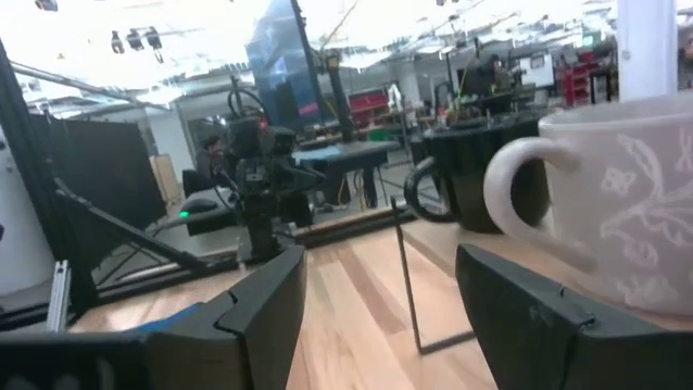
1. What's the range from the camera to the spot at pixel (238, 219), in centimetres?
About 75.3cm.
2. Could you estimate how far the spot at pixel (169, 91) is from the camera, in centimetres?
Looks like 465.6cm.
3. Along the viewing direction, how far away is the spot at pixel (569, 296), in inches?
Looks like 2.7in.
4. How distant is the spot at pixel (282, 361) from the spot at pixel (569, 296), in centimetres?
It comes to 6.4cm.
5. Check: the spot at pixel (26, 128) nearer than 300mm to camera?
no
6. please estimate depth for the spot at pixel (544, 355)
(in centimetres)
The camera is 6.6cm from the spot at pixel (544, 355).
